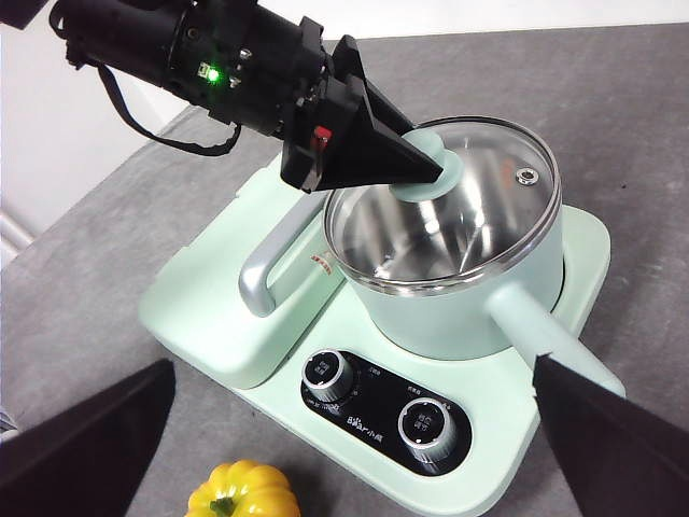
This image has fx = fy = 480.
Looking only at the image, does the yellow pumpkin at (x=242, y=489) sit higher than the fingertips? no
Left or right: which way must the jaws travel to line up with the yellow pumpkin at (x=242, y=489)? left
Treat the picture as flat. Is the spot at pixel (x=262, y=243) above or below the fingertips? above
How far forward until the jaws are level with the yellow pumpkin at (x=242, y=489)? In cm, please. 15.1
